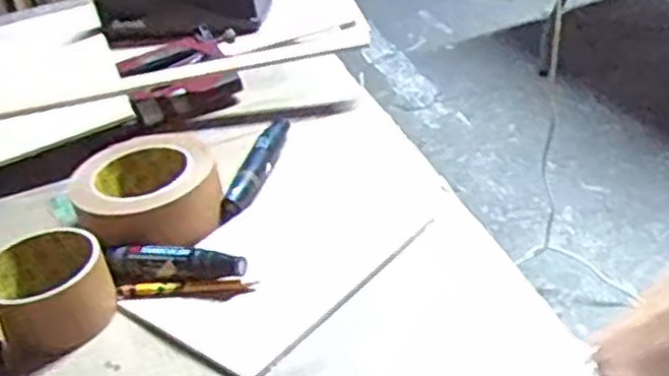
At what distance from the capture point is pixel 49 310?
1.771ft

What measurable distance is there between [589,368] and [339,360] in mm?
148

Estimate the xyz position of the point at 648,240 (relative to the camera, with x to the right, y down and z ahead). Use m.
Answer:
(0.676, 0.113, 1.679)

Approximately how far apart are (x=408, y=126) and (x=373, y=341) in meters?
1.782

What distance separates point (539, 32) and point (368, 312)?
2226mm

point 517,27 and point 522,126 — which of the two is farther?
point 517,27

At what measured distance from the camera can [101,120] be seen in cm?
79.8

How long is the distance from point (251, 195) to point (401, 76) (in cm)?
192.2

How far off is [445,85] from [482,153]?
1.411 feet

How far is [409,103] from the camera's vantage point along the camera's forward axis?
7.835ft

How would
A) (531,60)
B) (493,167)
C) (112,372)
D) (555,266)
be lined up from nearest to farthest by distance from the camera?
(112,372), (555,266), (493,167), (531,60)

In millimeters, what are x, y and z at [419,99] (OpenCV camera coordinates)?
(259, -270, 2395)

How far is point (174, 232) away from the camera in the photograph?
60.5cm

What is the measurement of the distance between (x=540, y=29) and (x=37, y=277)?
2.244m

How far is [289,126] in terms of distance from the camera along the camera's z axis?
75.0 centimetres

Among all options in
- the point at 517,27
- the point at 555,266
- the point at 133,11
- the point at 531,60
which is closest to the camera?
the point at 133,11

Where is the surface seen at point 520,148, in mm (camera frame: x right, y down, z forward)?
(487, -102, 2056)

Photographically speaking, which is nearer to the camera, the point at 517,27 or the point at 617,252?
the point at 617,252

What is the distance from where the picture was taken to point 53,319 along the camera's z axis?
1.774ft

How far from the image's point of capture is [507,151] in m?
2.047

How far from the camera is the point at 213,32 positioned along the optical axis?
0.905 metres

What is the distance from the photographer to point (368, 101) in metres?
0.792

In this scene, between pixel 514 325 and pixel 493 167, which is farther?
pixel 493 167
